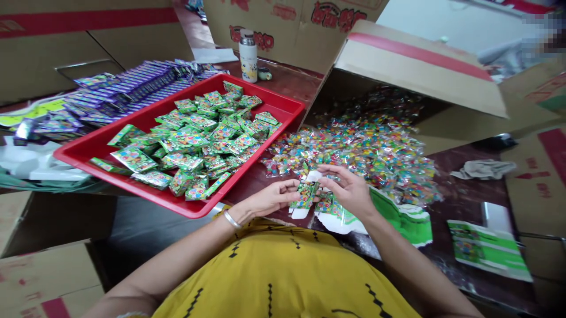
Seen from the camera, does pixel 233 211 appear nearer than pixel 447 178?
Yes

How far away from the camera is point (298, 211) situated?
289mm

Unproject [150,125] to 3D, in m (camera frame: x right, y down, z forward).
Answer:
(-0.406, -0.128, 0.413)

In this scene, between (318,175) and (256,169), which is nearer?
(318,175)

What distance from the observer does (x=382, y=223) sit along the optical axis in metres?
0.25

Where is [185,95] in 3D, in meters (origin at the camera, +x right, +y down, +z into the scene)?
(-0.325, -0.268, 0.447)

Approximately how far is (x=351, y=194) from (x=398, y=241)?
13.3 centimetres

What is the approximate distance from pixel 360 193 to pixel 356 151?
256 millimetres

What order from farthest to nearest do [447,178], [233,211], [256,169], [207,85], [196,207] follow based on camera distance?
[447,178], [207,85], [256,169], [196,207], [233,211]

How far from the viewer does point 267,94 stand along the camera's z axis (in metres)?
0.59

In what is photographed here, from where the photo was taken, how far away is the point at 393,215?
14.46 inches

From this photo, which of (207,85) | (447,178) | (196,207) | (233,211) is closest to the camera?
(233,211)

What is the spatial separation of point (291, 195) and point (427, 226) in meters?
0.44

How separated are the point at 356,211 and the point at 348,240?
21.1 cm

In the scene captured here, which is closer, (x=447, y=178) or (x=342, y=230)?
(x=342, y=230)

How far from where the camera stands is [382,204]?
38.3 centimetres

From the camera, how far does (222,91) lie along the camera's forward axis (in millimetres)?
573

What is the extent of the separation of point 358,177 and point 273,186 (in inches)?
6.72

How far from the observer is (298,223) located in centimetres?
37.2

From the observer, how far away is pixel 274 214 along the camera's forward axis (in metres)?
0.37

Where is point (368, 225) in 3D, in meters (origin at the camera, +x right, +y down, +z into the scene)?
(0.152, 0.166, 0.256)

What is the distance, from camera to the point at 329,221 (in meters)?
0.36

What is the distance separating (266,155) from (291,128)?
0.593 feet
